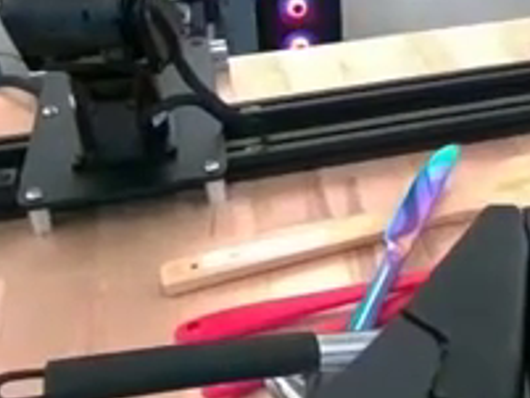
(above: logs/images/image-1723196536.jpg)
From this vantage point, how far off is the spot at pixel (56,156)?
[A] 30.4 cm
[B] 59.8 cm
[B]
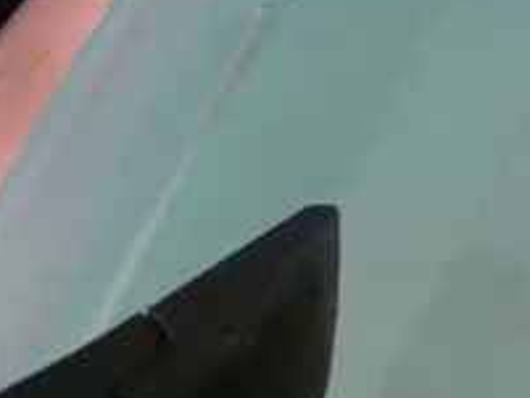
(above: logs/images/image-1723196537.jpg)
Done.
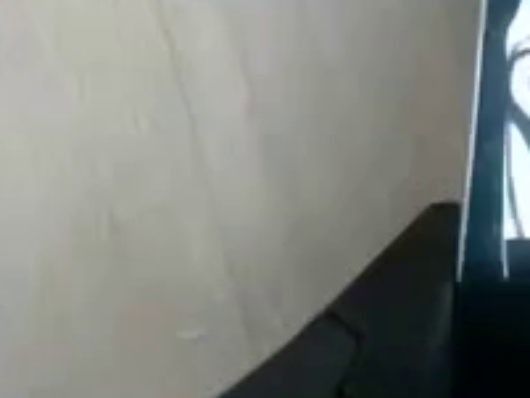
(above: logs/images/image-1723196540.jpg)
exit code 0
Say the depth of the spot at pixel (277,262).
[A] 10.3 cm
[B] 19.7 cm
[A]
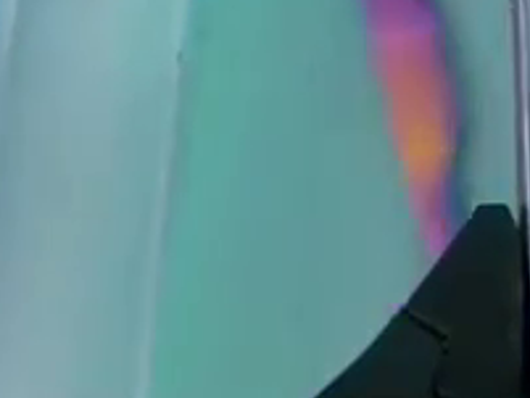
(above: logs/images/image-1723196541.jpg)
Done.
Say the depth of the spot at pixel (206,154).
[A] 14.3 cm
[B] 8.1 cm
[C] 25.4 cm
[C]
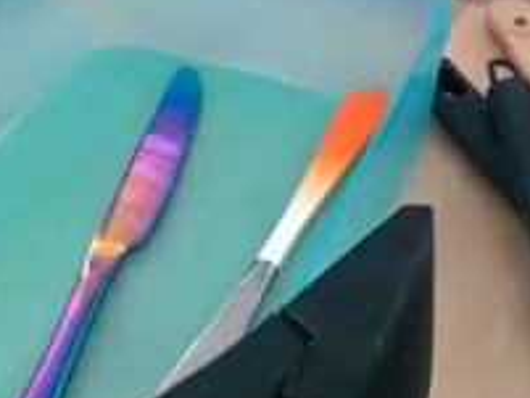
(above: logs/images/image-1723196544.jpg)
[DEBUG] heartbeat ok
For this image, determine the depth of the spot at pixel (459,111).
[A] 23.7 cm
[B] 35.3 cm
[B]
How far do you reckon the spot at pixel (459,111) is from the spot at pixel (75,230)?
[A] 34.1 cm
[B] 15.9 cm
[B]
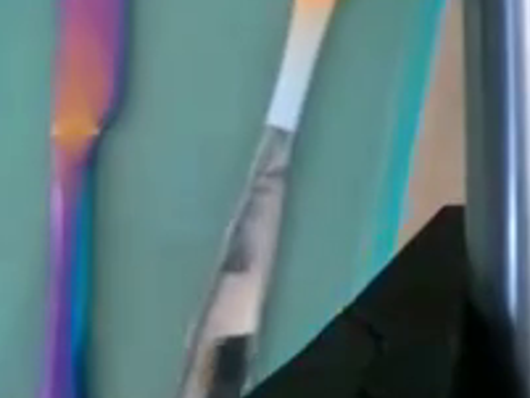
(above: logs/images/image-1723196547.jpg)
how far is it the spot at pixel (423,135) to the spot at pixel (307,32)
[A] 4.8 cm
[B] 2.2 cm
[A]
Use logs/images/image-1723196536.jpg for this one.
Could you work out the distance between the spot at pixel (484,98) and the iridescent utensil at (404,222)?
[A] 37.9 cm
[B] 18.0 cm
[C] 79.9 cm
[B]
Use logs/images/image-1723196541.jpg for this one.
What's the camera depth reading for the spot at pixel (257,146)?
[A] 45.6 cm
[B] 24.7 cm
[B]
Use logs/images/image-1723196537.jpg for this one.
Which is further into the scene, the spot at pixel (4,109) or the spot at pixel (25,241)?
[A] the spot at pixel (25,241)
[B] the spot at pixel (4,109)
[B]
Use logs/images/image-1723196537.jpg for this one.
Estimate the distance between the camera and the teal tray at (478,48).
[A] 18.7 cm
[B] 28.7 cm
[B]
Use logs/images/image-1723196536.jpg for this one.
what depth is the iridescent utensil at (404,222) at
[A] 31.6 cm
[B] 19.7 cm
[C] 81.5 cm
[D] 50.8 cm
[D]
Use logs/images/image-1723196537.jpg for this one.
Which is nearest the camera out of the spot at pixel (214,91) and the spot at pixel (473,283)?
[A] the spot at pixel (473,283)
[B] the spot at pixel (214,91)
[A]
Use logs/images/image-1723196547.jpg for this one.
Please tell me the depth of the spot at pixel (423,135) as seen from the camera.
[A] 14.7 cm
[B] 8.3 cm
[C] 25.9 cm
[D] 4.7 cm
[C]
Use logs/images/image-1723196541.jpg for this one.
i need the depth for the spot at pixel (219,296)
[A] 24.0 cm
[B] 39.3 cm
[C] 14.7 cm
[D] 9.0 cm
[A]
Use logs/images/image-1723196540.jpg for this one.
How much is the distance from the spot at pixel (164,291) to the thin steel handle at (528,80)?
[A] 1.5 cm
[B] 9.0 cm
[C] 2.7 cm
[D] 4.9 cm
[D]
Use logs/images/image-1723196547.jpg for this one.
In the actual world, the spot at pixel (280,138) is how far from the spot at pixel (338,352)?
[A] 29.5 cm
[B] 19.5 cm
[B]
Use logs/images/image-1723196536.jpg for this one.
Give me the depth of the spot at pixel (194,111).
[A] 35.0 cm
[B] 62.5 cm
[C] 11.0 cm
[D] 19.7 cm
[B]
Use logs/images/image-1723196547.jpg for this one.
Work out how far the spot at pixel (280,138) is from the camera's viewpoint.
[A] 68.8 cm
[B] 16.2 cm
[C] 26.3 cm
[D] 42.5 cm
[C]
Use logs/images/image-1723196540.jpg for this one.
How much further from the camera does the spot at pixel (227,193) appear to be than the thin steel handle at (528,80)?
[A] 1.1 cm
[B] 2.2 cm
[B]
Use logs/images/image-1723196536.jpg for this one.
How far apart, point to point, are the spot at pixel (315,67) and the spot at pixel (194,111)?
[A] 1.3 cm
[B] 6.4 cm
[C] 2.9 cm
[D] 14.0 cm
[D]
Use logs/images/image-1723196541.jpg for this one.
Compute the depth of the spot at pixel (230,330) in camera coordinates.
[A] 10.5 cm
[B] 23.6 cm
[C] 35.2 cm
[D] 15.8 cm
[B]
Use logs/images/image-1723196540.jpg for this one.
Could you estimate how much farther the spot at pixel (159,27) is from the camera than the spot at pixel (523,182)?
2.1 cm
